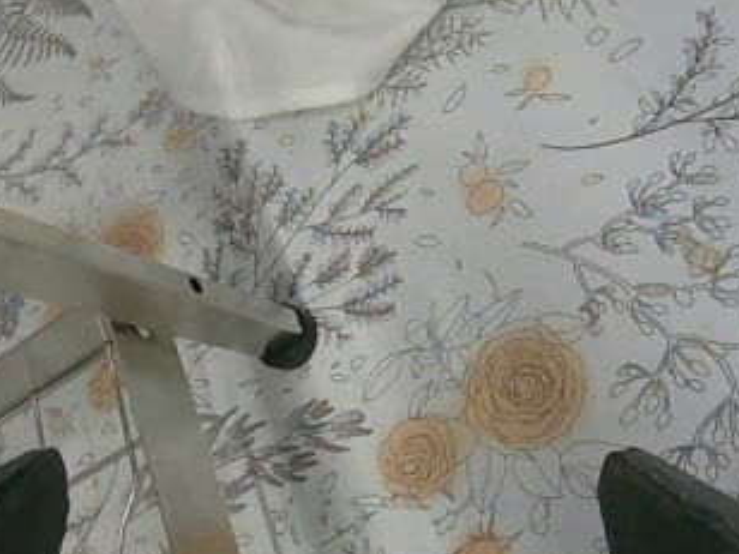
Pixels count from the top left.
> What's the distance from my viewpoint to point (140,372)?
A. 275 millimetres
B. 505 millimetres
A
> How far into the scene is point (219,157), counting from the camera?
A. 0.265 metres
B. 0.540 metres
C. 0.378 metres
C
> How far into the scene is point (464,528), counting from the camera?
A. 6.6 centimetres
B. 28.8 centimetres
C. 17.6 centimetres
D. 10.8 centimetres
B
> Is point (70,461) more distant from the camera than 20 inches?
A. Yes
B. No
B
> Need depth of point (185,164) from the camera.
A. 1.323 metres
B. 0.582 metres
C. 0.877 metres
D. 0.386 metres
D
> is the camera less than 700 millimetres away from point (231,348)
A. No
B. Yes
B
